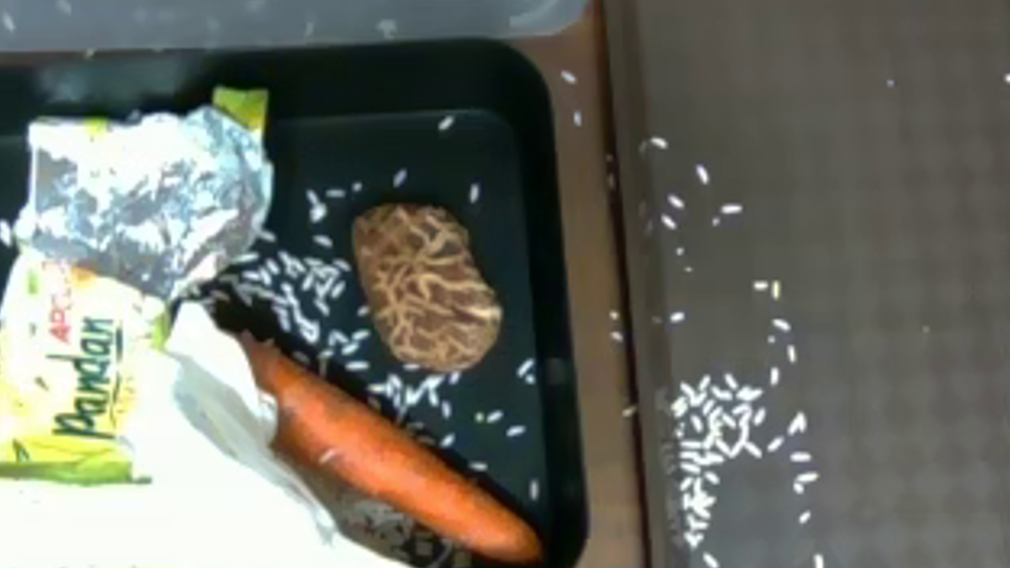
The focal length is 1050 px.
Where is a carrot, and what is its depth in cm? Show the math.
Position in the image: (340, 437)
Edges: (279, 403), (538, 561)
Size in the image = √((538 - 279)² + (561 - 403)²) = 303 px
True size ≈ 9.8 cm
Distance from the camera = focal length · true size / size in the image = 1050 · 9.8 / 303 = 34.0 cm
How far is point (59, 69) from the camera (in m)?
0.346
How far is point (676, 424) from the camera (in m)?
0.373
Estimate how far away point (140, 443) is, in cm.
29.1
